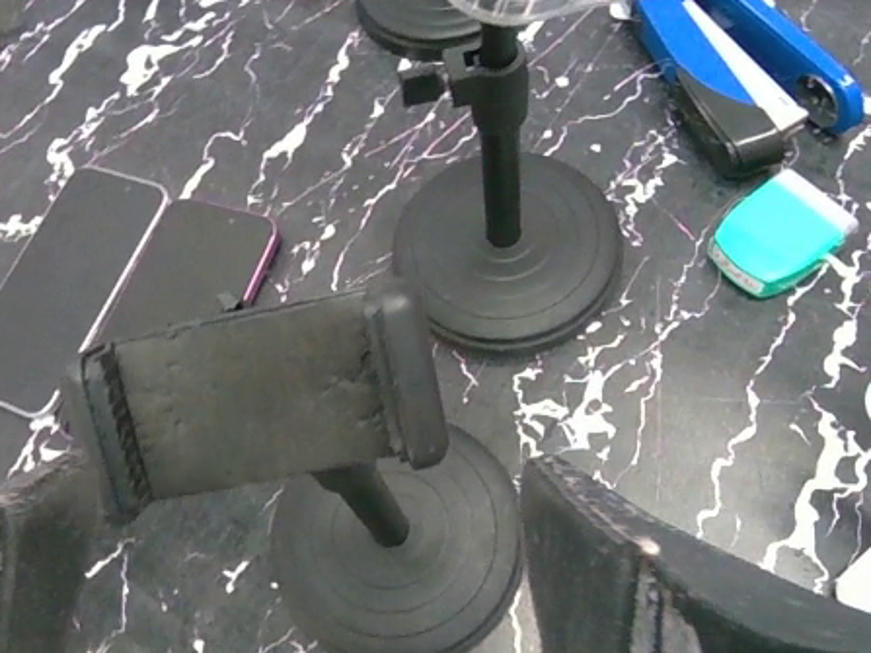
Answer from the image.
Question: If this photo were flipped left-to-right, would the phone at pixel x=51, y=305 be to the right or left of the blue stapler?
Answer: Right

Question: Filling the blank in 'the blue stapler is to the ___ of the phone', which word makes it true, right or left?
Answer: Right

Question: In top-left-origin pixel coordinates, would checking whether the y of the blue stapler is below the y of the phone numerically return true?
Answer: Yes

